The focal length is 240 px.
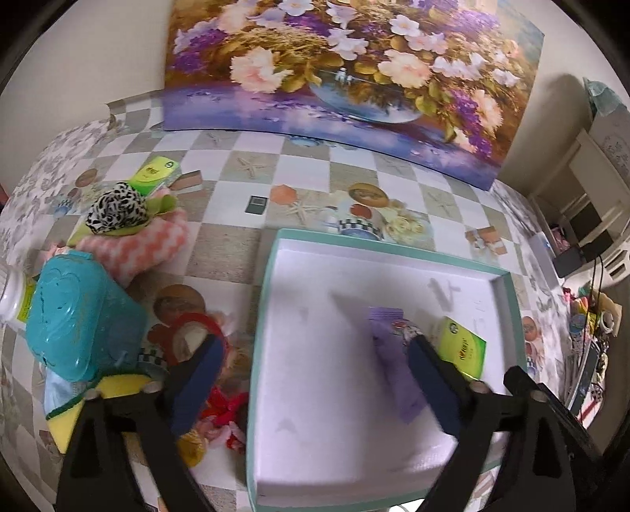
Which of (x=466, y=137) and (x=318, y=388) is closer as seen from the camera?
(x=318, y=388)

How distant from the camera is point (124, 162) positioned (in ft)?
0.829

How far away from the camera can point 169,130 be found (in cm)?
29.1

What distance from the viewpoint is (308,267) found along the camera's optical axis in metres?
0.222

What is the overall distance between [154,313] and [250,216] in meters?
0.136

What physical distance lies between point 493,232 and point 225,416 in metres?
0.423

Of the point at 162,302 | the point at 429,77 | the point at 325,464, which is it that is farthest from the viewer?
the point at 429,77

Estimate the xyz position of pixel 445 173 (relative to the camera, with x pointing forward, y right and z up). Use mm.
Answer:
(348, 228, 167)

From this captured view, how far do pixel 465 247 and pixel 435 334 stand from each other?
14.8 centimetres

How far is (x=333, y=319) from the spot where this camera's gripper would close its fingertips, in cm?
7.6

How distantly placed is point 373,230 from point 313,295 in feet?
0.342

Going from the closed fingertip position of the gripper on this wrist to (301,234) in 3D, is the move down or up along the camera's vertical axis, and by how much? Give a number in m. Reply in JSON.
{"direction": "up", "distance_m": 0.066}

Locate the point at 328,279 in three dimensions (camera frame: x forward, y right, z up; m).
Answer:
(0.220, 0.013, -0.008)

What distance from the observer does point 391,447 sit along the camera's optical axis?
159 millimetres

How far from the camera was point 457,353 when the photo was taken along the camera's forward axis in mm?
181

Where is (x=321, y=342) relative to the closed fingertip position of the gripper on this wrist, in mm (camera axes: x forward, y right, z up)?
(63, 7, -24)

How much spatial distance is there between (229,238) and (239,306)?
71mm

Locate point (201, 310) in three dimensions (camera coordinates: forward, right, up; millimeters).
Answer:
(191, -97, -35)

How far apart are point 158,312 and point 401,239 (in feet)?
0.860

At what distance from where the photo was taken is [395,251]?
0.223 m

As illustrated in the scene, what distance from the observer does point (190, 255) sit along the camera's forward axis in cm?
21.1

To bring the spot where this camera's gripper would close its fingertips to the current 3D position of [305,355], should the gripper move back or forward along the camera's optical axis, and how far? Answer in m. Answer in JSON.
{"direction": "forward", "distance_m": 0.056}

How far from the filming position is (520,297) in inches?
10.41

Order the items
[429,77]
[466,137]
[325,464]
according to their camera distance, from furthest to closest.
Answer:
1. [466,137]
2. [429,77]
3. [325,464]

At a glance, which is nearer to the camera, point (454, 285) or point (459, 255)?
point (454, 285)

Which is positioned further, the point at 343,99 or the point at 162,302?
the point at 343,99

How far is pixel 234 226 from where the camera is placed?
0.762ft
